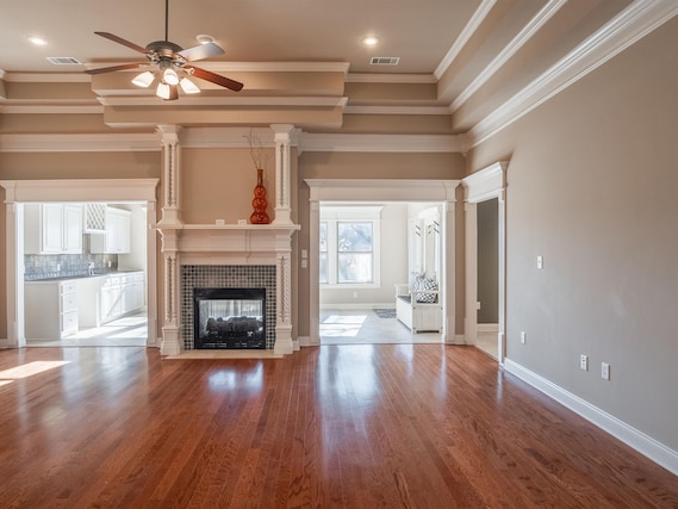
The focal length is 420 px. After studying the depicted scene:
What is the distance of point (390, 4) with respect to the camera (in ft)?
12.2

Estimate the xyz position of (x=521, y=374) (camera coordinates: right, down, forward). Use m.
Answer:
(1.90, 1.26, 4.48)

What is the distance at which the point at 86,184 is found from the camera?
564cm

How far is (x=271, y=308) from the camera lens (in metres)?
5.61

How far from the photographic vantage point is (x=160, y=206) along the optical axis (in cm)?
568

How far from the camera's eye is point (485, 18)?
383 cm

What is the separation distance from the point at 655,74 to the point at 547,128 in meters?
1.26

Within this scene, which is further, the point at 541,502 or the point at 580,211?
the point at 580,211

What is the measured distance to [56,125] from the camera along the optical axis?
5404 millimetres

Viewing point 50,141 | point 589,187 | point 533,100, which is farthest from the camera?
point 50,141

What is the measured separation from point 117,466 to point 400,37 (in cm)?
439

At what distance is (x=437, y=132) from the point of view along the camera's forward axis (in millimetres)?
5782

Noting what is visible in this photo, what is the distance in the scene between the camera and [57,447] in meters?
2.76

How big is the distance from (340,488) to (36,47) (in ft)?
16.9

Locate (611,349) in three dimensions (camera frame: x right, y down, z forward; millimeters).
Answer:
(1998, 699, 3164)

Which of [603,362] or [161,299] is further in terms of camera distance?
[161,299]

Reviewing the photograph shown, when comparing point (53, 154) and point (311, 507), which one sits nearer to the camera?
point (311, 507)

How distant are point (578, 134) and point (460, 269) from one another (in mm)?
2837

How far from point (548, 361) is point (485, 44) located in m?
2.96

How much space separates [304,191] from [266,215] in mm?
725

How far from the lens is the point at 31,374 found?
4.43 m

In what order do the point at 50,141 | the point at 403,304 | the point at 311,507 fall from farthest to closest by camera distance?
the point at 403,304, the point at 50,141, the point at 311,507

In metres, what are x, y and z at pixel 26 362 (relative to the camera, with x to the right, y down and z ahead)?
(-3.72, 1.29, 4.91)
